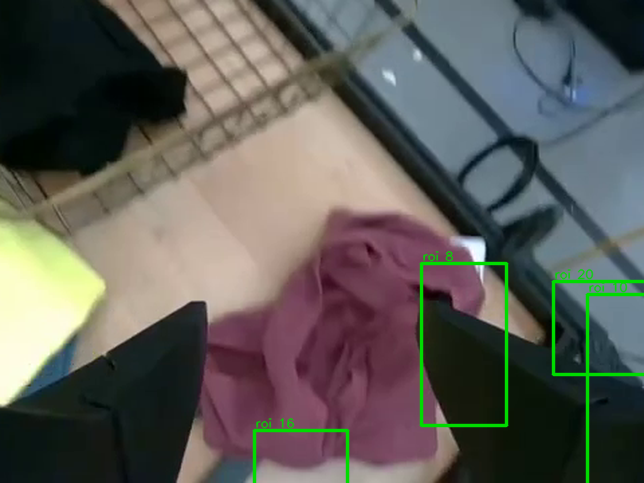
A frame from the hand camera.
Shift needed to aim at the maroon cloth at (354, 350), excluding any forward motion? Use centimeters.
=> Move 4.7 centimetres to the right and 11.6 centimetres down.
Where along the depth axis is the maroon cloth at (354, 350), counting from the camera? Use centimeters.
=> 29.4 centimetres or so.
